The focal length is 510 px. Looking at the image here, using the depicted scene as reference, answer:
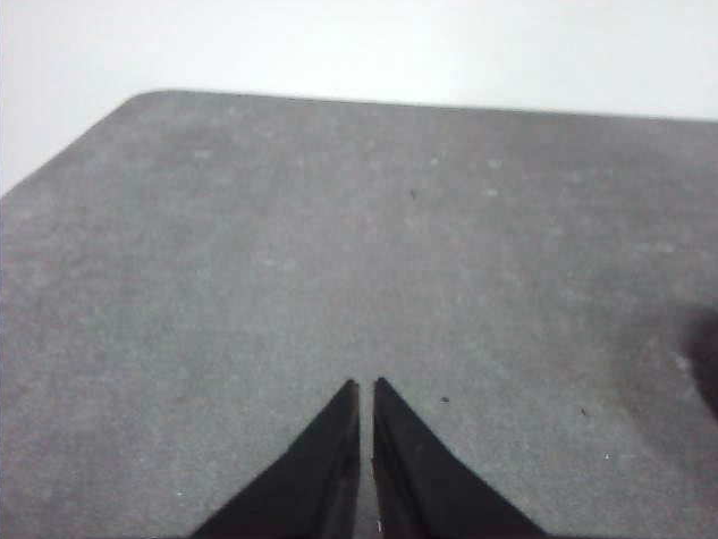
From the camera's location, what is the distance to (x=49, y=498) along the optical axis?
219 mm

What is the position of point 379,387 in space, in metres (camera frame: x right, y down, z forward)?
(0.005, 0.026, 0.115)

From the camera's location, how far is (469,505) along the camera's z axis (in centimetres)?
7.2

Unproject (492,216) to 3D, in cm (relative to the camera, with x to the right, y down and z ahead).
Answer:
(11.8, -4.7, 45.1)

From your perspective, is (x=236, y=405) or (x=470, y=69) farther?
(x=470, y=69)

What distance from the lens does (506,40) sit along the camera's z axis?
662 millimetres

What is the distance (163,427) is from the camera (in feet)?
0.825

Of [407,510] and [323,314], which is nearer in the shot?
[407,510]

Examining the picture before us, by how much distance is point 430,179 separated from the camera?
1.657 ft

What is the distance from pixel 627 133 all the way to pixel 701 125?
0.444 feet

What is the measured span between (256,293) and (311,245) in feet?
0.228

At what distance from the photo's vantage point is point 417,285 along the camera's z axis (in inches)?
14.11

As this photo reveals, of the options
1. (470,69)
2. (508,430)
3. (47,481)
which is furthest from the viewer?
(470,69)

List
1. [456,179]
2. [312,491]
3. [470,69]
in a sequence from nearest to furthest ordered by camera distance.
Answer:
[312,491] < [456,179] < [470,69]

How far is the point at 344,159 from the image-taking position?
1.757 feet

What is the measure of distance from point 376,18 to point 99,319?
20.06 inches

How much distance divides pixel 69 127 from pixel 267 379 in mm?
599

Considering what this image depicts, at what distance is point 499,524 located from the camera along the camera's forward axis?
68 millimetres

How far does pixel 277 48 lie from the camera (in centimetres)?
66.6

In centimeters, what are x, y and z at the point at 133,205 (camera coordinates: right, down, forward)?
(-18.6, -5.3, 43.1)

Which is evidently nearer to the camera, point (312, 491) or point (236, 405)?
point (312, 491)

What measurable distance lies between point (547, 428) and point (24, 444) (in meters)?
0.251

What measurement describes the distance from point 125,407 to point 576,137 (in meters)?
0.580
